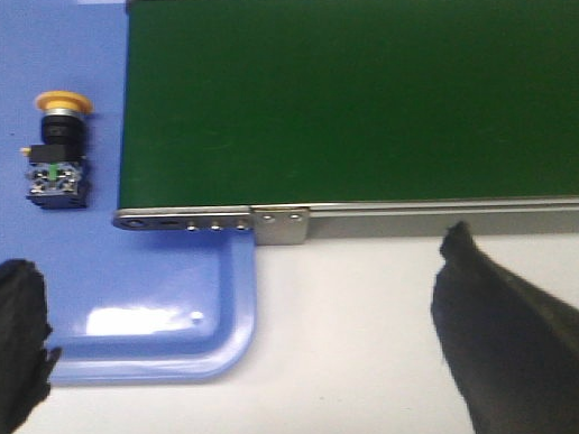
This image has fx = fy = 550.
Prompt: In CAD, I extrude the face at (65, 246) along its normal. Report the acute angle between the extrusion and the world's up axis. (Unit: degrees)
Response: 1 degree.

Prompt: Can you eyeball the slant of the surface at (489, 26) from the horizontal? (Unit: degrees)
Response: 1 degree.

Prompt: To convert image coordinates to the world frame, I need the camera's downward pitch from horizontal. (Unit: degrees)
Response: 71 degrees.

